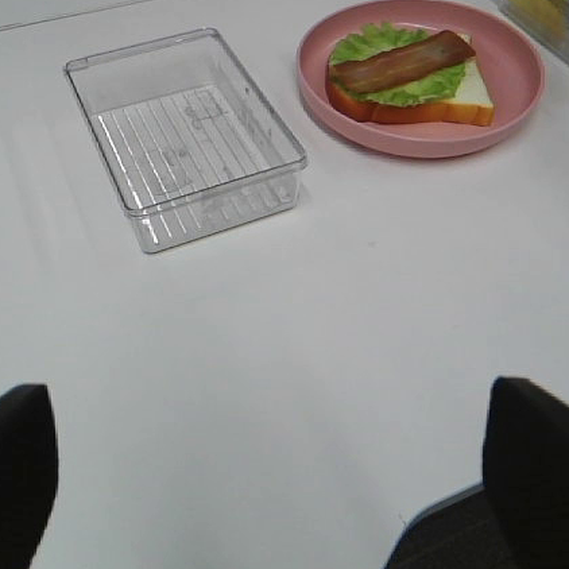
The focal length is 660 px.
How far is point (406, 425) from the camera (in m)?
0.39
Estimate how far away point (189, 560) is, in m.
0.34
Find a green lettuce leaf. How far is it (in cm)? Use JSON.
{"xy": [374, 39], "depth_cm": 60.0}
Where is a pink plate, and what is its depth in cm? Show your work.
Position in the image: (508, 62)
Edge pixels: (300, 77), (544, 77)
Apparent size = 544 - 300 = 244 px
Real size ≈ 20.3 cm
Distance from the camera = focal length * real size / apparent size = 660 * 20.3 / 244 = 54.9 cm
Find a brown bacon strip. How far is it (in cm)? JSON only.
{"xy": [388, 69], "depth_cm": 56.2}
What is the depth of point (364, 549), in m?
0.34
